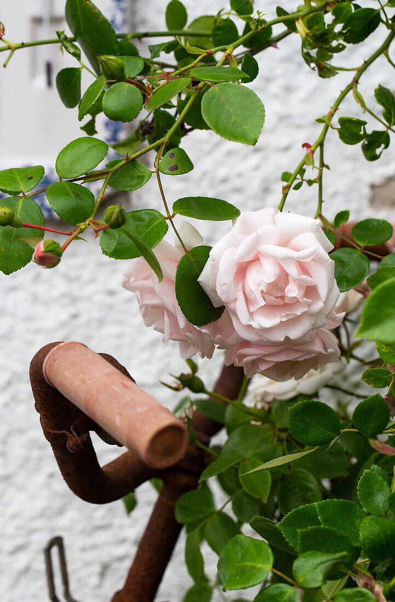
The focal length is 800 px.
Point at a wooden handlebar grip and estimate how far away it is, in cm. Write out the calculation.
Location: (116, 403)
Endpoints: (50, 351), (181, 456)
Apparent span = √((181 − 50)² + (456 − 351)²) = 168 px
Physical span ≈ 8.2 cm
Distance = focal length × physical span ÷ apparent span = 800 × 8.2 ÷ 168 = 39.0 cm
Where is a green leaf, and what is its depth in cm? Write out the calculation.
Location: (193, 289)
Endpoints: (189, 251), (200, 325)
Apparent span = √((200 − 189)² + (325 − 251)²) = 75 px
Physical span ≈ 4.7 cm
Distance = focal length × physical span ÷ apparent span = 800 × 4.7 ÷ 75 = 50.1 cm
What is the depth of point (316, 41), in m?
0.583
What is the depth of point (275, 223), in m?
0.485
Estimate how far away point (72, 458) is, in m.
0.542
